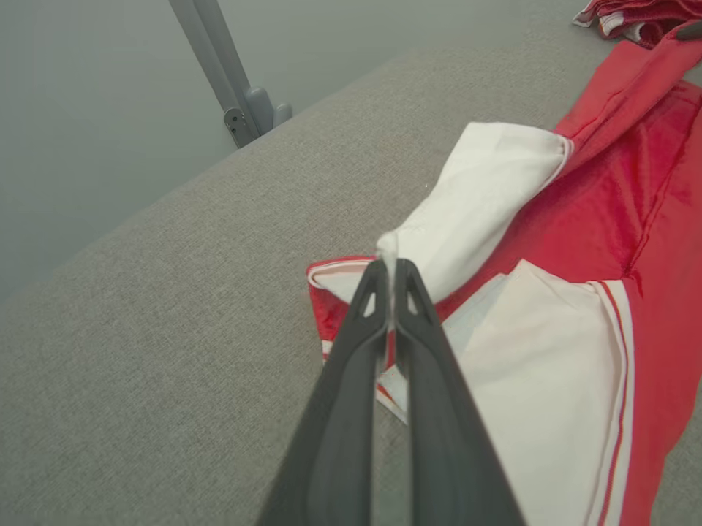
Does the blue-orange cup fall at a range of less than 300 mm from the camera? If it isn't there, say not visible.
not visible
Is it point (376,204) or the grey metal post that's closer to the camera? If it isn't there, say not visible.
point (376,204)
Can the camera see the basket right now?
no
